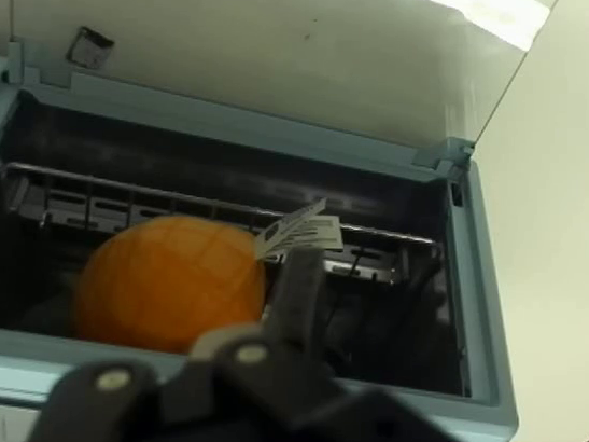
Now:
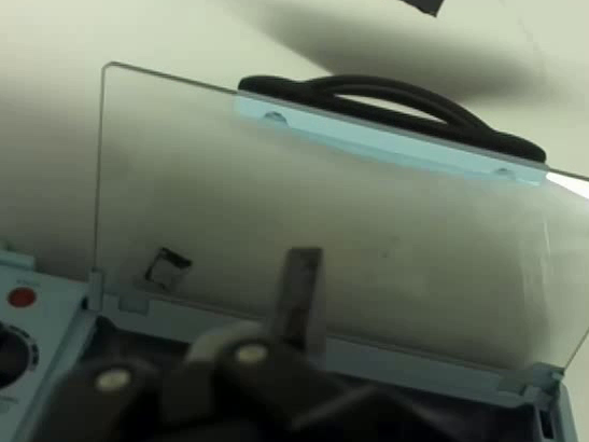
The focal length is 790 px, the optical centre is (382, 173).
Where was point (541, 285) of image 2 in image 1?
[456, 68]
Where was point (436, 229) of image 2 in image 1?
[356, 8]
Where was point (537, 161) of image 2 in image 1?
out of view
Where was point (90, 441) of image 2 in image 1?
on the gripper
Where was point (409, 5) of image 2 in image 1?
out of view
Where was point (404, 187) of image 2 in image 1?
out of view
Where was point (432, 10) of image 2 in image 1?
out of view
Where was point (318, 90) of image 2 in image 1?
out of view
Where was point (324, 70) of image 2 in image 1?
out of view
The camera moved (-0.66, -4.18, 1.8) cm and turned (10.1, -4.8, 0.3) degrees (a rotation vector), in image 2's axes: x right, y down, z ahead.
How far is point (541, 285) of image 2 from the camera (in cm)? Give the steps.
Same point in image 1: (456, 68)
Lens distortion: small
Without the rotation = (456, 68) rotated by (-10.1, 4.8, -0.3) degrees = (523, 207)
Disparity in y = 207 - 285 = -78 px
Pixels from centre = 207 - 173 = 34 px
Depth = (focal length * move down - pixels from centre * move ahead) / disparity = (790 * (-4.18) - 34 * 1.8) / (-78) = (-3302.2 - 61.2) / (-78) = -3363.4 / (-78) = 43.1 cm
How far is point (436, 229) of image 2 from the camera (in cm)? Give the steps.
Same point in image 1: (356, 8)
Lens distortion: small
Without the rotation = (356, 8) rotated by (-10.1, 4.8, -0.3) degrees = (422, 150)
Disparity in y = 150 - 229 = -79 px
Pixels from centre = 150 - 173 = -23 px
Depth = (focal length * move down - pixels from centre * move ahead) / disparity = (790 * (-4.18) - (-23) * 1.8) / (-79) = (-3302.2 - (-41.4)) / (-79) = -3260.8 / (-79) = 41.3 cm
